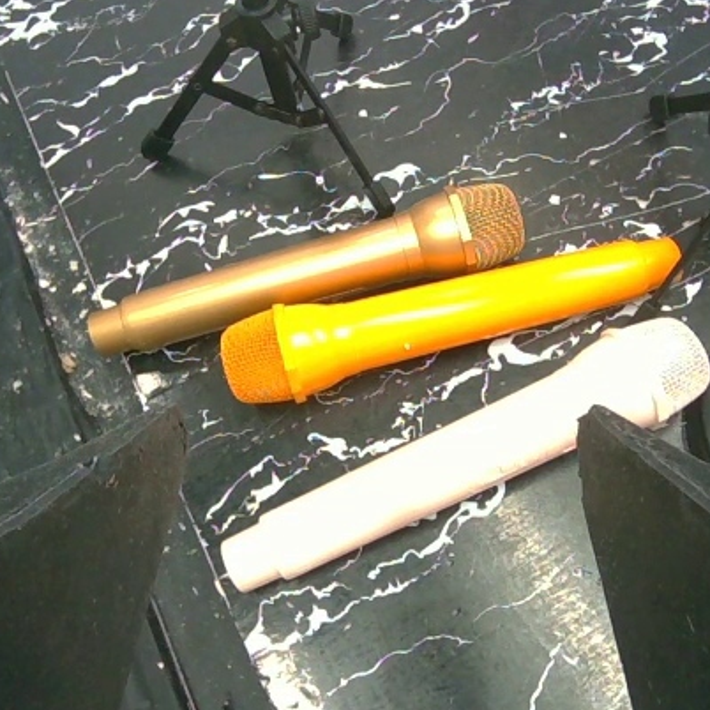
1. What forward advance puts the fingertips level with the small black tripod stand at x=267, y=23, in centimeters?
27.0 cm
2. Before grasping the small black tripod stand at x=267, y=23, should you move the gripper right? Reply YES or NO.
NO
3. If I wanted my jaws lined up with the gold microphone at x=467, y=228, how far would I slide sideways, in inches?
1.7 in to the right
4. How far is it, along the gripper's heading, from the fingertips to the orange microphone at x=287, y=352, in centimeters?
12.0 cm
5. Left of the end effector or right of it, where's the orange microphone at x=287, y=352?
Left
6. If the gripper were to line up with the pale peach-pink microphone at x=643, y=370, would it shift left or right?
Right
